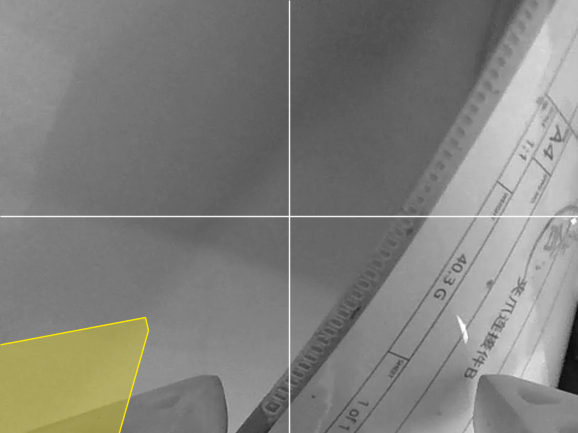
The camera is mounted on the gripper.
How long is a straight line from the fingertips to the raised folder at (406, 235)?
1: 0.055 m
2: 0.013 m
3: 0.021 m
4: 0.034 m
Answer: 4: 0.034 m
